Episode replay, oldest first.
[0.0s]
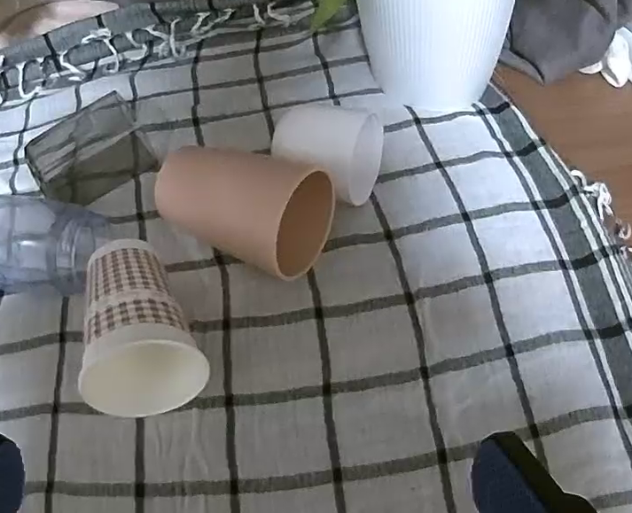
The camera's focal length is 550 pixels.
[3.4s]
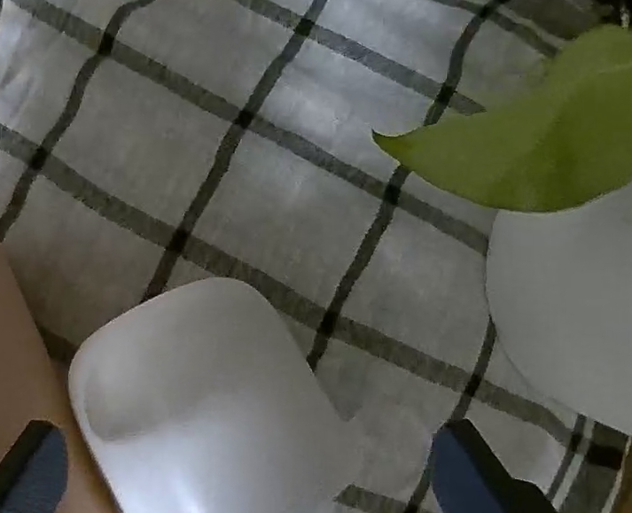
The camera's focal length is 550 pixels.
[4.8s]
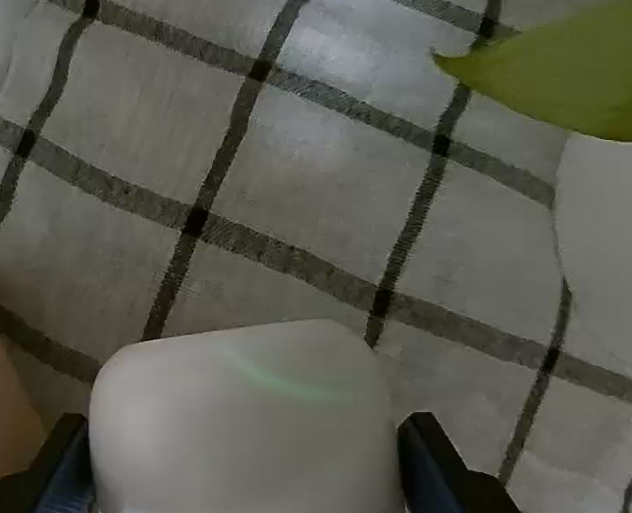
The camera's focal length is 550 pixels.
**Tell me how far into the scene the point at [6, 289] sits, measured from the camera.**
Estimated at 147 mm.

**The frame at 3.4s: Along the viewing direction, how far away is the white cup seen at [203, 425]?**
About 122 mm.

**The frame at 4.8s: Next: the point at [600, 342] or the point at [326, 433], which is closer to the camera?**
I'd say the point at [326, 433].

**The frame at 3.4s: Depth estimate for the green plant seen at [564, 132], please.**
That's 86 mm.

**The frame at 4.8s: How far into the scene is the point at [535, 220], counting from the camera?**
Close to 175 mm.

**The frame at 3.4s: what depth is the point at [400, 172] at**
Roughly 209 mm from the viewpoint.

